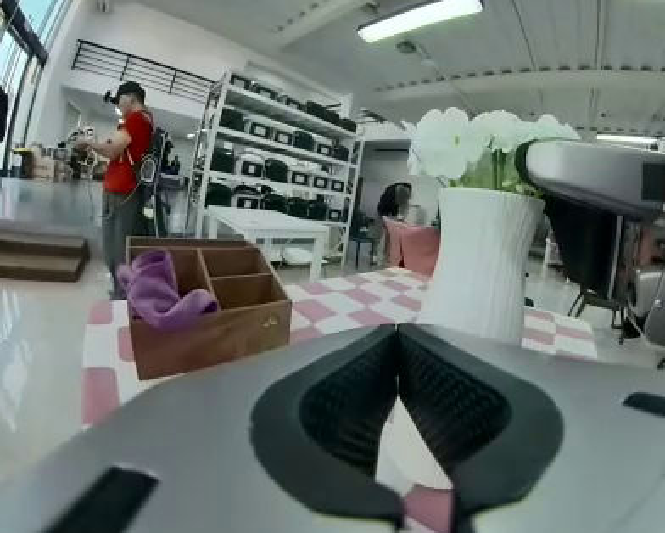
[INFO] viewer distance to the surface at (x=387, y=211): 357 cm.
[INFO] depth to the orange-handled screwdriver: No orange-handled screwdriver visible.
